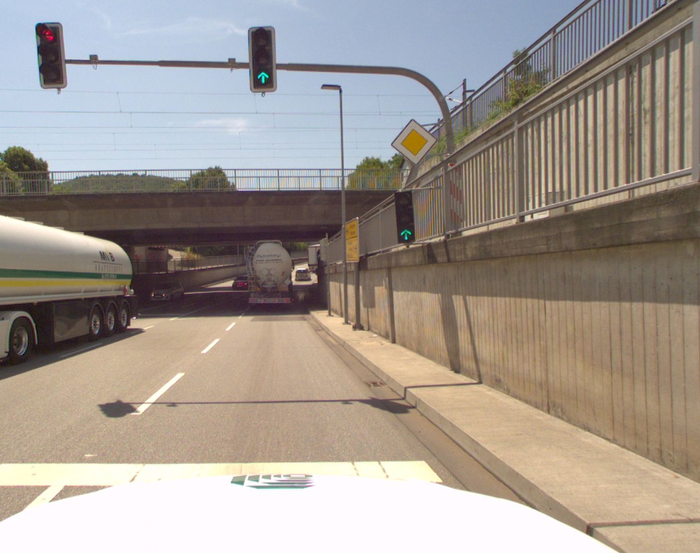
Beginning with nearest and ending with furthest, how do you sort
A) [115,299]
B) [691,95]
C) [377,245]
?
[691,95] → [377,245] → [115,299]

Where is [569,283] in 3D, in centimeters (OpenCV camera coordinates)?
(200, 7, 517)

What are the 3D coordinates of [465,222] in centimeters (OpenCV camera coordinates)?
(163, -79, 786)

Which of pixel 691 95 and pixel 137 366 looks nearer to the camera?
pixel 691 95

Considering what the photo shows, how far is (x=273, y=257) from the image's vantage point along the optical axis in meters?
26.3

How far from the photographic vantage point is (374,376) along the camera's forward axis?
28.5 feet

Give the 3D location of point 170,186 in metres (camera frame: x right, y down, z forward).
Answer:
(-10.90, -5.35, 28.86)

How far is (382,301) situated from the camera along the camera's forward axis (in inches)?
532

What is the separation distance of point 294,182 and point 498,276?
2240 centimetres

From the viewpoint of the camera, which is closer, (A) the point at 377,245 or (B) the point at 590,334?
(B) the point at 590,334

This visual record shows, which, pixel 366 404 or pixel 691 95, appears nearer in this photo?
pixel 691 95

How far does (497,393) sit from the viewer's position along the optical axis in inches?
263

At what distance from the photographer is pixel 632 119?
4.42 meters

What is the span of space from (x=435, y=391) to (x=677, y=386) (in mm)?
3107

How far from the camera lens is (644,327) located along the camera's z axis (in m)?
4.25

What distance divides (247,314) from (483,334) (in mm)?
19752

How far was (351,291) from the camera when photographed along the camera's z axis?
18.6 meters

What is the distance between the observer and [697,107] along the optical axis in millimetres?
3853

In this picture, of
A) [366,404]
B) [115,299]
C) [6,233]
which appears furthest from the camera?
[115,299]

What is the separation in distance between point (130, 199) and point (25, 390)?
19858 millimetres

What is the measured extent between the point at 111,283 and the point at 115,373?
7.40m

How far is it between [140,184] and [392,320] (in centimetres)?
1851

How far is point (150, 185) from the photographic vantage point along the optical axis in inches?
1118
